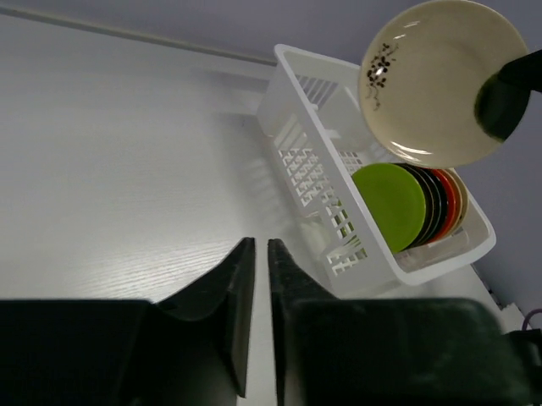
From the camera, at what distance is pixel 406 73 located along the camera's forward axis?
30.8cm

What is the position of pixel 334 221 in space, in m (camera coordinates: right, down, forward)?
(0.088, 0.019, 0.474)

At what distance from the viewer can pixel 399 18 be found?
29.4 cm

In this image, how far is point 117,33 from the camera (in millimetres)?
584

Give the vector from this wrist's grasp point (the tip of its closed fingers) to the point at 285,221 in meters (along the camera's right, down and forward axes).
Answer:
(0.026, 0.005, 0.383)

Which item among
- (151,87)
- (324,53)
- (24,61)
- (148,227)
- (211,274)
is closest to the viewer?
(211,274)

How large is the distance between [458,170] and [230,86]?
0.570 meters

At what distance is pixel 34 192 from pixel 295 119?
368 millimetres

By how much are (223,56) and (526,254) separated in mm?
781

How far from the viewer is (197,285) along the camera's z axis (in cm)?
9.1

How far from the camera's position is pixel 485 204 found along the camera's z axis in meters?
0.759

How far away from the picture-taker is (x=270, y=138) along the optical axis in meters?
0.597

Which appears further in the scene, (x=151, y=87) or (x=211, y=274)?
(x=151, y=87)

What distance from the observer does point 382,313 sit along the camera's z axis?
1.29 inches

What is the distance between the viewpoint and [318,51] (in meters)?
0.840

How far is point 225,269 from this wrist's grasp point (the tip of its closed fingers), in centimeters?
4.7

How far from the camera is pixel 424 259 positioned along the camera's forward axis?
58.4 centimetres

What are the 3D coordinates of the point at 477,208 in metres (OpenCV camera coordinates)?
(0.354, 0.001, 0.570)

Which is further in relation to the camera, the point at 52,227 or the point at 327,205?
the point at 327,205

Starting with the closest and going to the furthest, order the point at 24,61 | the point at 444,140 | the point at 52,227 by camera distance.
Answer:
the point at 444,140
the point at 52,227
the point at 24,61

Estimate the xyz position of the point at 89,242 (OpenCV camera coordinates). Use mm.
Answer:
(-206, 39, 368)

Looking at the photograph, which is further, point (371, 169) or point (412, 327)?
point (371, 169)

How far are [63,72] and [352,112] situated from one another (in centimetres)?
49.5

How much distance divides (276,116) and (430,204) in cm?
28.4

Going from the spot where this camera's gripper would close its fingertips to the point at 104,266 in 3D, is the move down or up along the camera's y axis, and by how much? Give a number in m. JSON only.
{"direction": "down", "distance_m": 0.048}

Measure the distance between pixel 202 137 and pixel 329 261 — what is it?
28.4 cm

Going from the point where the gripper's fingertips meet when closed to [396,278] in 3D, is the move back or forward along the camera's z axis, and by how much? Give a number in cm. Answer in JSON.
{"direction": "forward", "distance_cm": 22.7}
